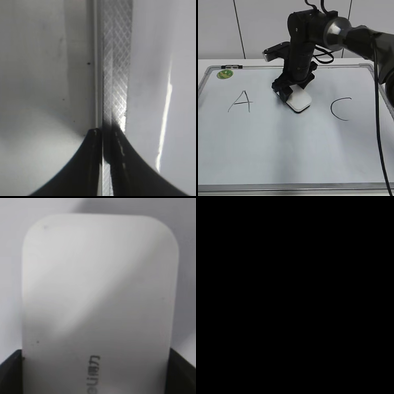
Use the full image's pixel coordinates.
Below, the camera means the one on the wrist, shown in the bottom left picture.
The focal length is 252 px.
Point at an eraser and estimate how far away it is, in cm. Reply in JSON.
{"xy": [96, 316], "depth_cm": 9.9}
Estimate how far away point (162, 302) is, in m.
0.10
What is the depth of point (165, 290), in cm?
9.7
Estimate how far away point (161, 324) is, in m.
0.10
